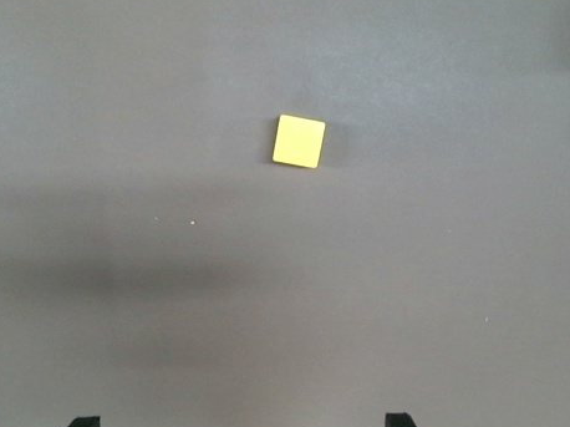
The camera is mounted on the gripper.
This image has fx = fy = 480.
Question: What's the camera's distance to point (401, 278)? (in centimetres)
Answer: ~59.9 centimetres

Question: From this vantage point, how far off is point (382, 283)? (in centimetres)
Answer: ~60.1 centimetres

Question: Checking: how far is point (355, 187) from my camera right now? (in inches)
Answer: ~22.8 inches

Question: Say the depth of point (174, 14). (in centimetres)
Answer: ~54.3 centimetres

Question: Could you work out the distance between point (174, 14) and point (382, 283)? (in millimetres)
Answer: ~396 millimetres

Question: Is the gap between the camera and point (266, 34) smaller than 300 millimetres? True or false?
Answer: false

